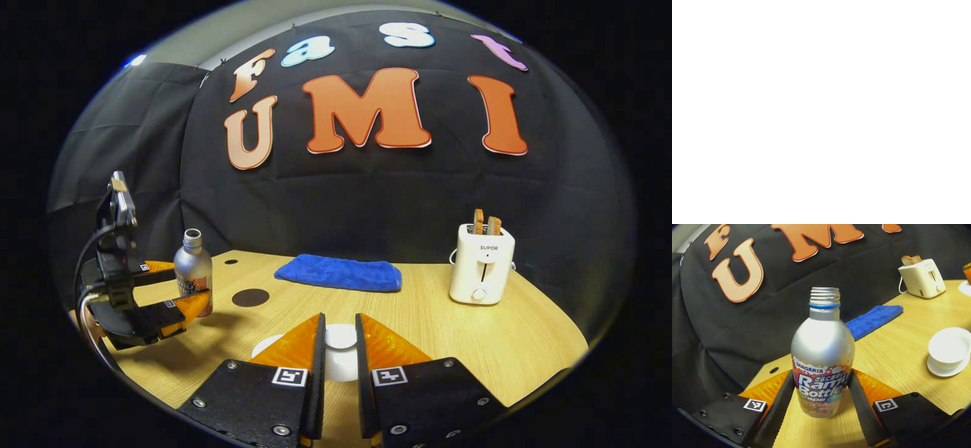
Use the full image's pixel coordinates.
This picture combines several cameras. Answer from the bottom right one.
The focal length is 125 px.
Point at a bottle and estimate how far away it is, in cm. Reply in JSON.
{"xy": [822, 353], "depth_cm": 9.2}
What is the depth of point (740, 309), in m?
0.479
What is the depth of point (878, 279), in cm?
48.4
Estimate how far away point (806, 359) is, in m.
0.096
